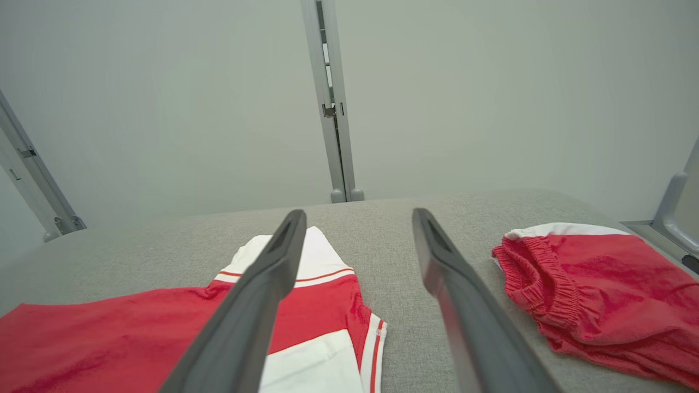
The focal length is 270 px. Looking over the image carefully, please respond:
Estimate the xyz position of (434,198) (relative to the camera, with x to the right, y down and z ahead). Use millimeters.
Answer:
(154, 4, 485)

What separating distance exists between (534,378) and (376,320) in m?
0.21

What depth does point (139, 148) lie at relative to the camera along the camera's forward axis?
2.717 ft

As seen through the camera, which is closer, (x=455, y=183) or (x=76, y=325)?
(x=76, y=325)

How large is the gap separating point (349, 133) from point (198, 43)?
0.46 meters

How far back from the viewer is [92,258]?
0.43m

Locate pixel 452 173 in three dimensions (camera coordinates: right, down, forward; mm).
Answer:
(312, -69, 813)

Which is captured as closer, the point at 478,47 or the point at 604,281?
the point at 604,281

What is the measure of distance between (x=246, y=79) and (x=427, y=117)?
50.8 centimetres

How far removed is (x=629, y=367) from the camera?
19.2 cm

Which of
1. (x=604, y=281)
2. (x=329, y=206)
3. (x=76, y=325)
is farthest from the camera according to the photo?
(x=329, y=206)

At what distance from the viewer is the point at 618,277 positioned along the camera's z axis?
24.7cm

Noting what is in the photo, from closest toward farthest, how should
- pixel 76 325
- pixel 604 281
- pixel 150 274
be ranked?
pixel 604 281, pixel 76 325, pixel 150 274

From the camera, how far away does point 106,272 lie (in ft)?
1.26

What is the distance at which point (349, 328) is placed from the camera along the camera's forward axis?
24.7 cm

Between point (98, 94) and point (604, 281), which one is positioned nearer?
point (604, 281)

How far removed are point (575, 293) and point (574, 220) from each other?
0.749ft

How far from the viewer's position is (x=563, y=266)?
25.7cm

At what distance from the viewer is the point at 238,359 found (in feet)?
0.19

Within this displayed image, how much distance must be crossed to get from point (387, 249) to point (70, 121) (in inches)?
41.59

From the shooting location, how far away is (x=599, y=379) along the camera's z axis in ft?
0.64

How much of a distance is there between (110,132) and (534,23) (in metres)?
1.21

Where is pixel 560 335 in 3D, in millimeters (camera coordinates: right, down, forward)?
(173, 114, 214)
